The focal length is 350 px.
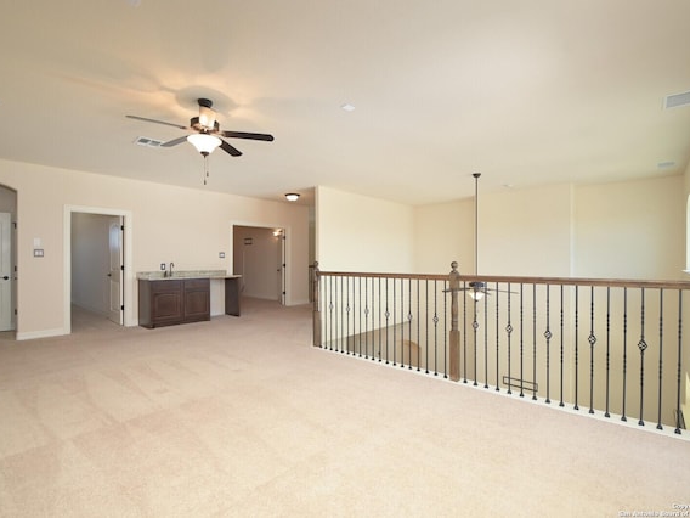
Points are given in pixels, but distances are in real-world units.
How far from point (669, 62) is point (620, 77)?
0.29 m

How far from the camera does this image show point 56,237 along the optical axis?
5.51 meters

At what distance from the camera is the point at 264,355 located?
14.8 feet

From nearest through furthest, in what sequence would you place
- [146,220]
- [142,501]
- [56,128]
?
[142,501] → [56,128] → [146,220]

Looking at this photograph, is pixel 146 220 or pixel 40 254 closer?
pixel 40 254

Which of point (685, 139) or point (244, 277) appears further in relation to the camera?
point (244, 277)

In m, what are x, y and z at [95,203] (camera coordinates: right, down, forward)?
(-4.24, -0.94, 5.84)

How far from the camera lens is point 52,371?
12.4 feet

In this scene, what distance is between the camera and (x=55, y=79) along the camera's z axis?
2751 mm

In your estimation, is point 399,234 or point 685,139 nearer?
point 685,139

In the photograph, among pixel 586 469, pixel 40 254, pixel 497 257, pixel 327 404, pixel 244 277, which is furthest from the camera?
pixel 244 277

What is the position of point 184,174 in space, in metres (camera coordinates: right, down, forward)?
(-2.75, -1.44, 5.90)

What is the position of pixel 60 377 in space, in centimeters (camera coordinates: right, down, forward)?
(-298, 123, 358)

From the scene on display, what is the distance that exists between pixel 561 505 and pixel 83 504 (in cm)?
245

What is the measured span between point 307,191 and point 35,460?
19.7 feet

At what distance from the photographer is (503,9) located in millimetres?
2072

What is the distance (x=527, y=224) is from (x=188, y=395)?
6.99 m

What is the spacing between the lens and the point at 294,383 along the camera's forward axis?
3.50 meters

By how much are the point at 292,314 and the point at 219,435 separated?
5.35m

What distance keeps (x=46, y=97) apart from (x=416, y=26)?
3.21 m

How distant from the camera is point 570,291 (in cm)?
689

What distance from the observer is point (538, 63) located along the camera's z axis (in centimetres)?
265

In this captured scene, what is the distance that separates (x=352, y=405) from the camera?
3009 millimetres
